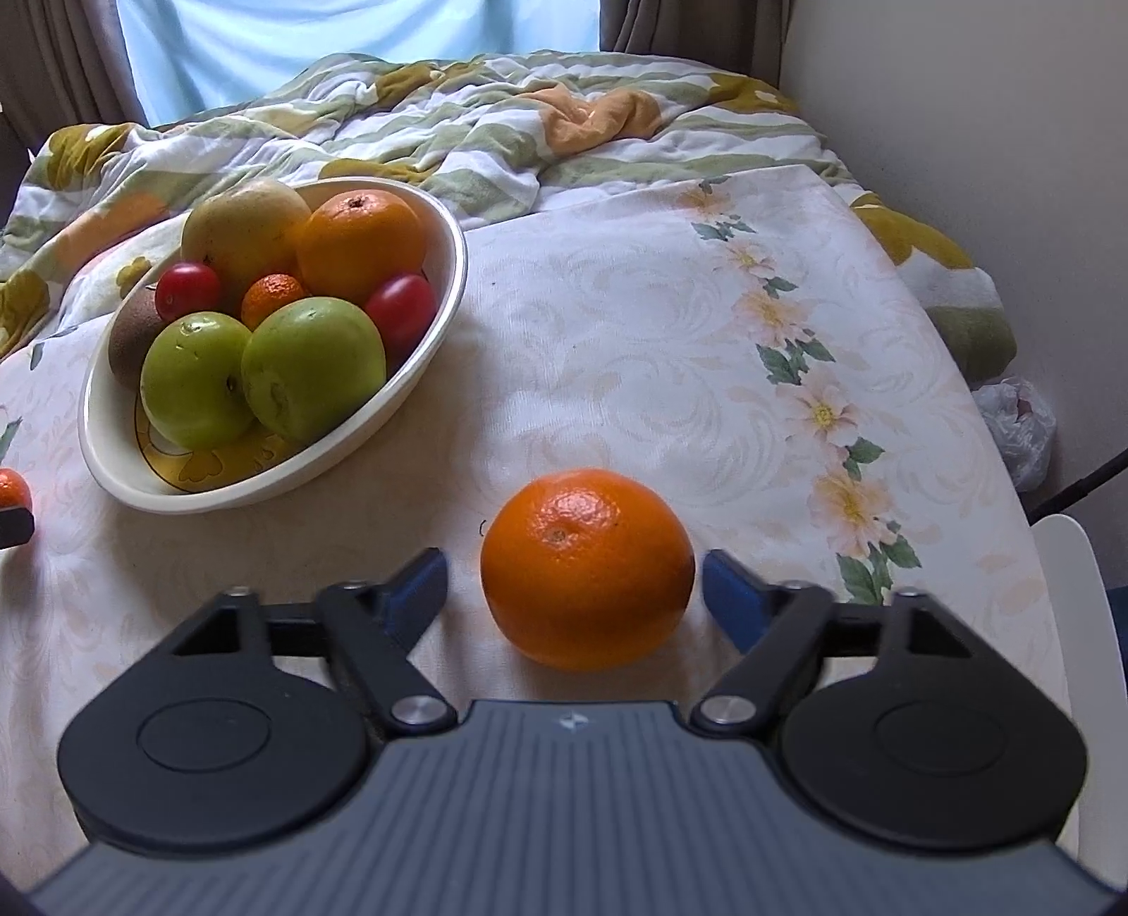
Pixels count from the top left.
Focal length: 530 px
> If the camera were pointing due south, would the large orange near <585, 558> be east or west of the red fruit near <189, 287>?
west
> Were this image turned on its side clockwise, would the large orange near <585, 558> be shown above or below the red fruit near <189, 287>?
below
